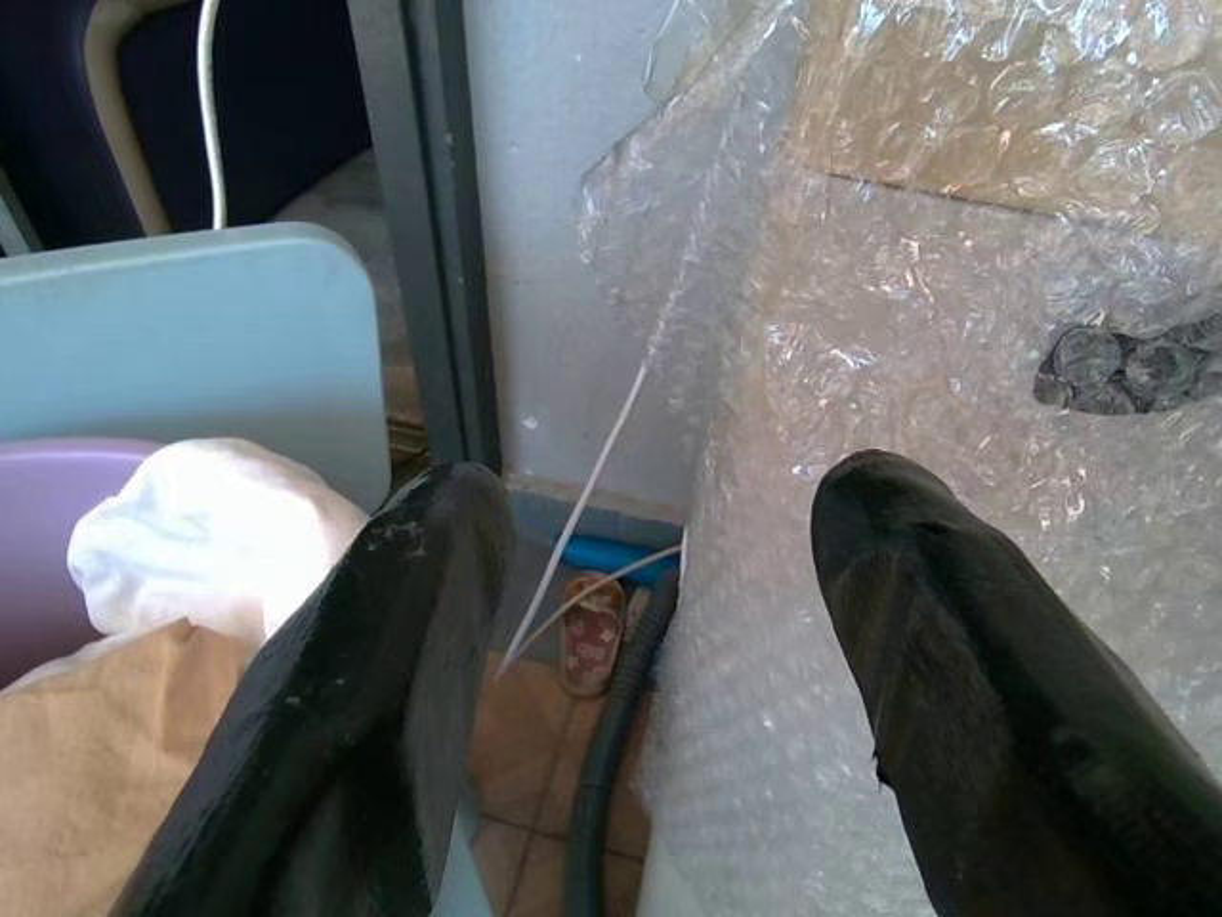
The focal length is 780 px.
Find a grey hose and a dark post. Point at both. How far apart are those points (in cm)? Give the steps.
Grey hose: pixel (611, 765), depth ≈ 85.1 cm
Dark post: pixel (430, 230), depth ≈ 78.5 cm
Gap in the image plane ≈ 59.9 cm
Depth gap = 85.1 - 78.5 = 6.6 cm
Straight-line distance = √(gap in the image plane² + depth gap²) = √(59.9² + 6.6²) = 60.3 cm
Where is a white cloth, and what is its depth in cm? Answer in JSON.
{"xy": [210, 537], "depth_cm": 32.6}
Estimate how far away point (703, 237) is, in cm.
17.6
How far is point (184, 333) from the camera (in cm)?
37.6
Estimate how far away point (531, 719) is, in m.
0.89
